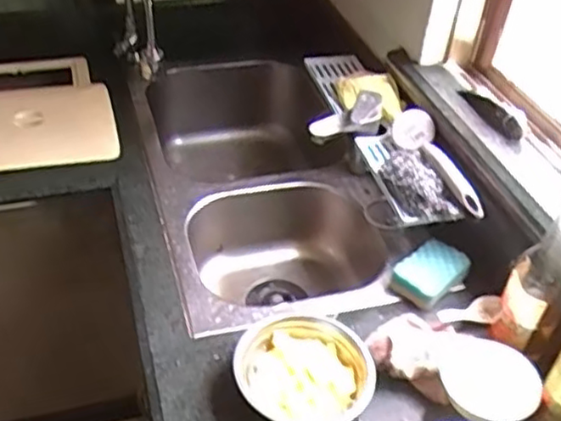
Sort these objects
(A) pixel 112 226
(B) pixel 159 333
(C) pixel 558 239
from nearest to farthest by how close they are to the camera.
(C) pixel 558 239
(B) pixel 159 333
(A) pixel 112 226

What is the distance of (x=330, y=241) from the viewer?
1.23m

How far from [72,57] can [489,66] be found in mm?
833

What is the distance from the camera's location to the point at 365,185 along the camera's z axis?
1197 mm

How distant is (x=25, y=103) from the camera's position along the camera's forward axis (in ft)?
4.20

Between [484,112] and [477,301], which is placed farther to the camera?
[484,112]

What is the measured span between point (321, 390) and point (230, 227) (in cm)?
43.9

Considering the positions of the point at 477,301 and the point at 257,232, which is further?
the point at 257,232

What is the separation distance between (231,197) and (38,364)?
64.6 centimetres

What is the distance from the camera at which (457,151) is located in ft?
3.63

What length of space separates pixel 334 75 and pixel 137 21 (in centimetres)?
45.9

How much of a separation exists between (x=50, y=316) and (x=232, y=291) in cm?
41.1

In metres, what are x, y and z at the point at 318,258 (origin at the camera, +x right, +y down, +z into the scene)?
(0.069, 0.088, 1.244)

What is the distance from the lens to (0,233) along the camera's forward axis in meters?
1.12

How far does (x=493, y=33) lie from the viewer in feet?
4.06

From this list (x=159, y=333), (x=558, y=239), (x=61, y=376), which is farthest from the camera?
(x=61, y=376)

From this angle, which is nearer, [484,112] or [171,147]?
[484,112]

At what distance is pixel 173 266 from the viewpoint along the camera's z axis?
1.03 m

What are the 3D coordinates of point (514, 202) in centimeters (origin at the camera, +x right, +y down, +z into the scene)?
(33.6, -1.2, 99.5)

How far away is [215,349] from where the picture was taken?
3.032ft

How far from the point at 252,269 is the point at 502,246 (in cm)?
44.2

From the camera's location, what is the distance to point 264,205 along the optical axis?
1.19 m

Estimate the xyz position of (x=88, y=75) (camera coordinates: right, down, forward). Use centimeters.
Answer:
(-41.9, -29.4, 145.5)
